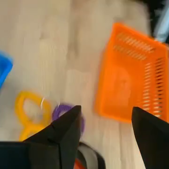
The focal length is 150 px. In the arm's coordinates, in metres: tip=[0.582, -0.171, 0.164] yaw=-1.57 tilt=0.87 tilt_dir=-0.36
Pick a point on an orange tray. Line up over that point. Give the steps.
Orange tray: at (137, 80)
Where the gripper would land: (58, 138)
Offset right in the image ~ 0.172 m
Offset up in the image ~ 0.138 m
Image right, in the arm's axes = (cos(yaw), sin(yaw)) = (cos(-1.57), sin(-1.57)) = (0.001, -1.000)
Image up, in the arm's axes = (-sin(yaw), cos(yaw)) = (1.000, 0.001)
Move = offset right * image right + offset up * image up = 0.172 * (0.001, -1.000) + 0.138 * (1.000, 0.001) = (0.138, -0.172) m
Target = tip + move = (0.582, -0.171) + (0.138, -0.172) = (0.720, -0.343) m
Length of the move = sqrt(0.138**2 + (-0.172)**2) = 0.221 m
Lined up to begin with (within 0.02 m)? 0.221 >= 0.02, so no
